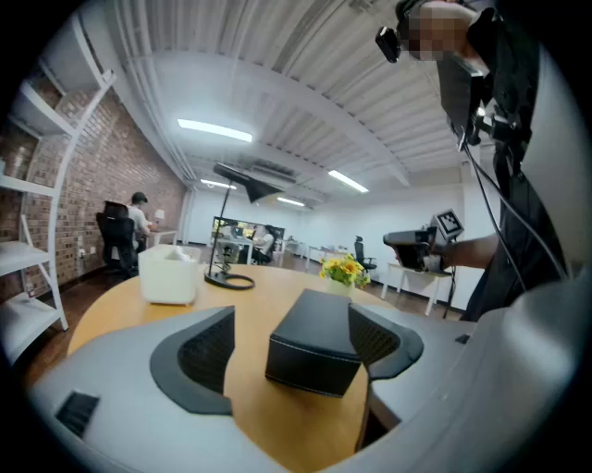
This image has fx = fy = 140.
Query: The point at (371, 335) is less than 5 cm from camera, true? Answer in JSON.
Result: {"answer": false}
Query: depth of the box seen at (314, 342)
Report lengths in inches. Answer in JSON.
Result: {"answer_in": 6.2}
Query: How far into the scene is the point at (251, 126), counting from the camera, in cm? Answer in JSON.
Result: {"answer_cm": 218.4}
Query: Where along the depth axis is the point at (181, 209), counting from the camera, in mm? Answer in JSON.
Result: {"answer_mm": 4314}
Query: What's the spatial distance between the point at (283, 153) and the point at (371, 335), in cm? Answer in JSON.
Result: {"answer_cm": 347.1}
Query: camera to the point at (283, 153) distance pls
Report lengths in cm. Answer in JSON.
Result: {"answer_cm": 293.2}
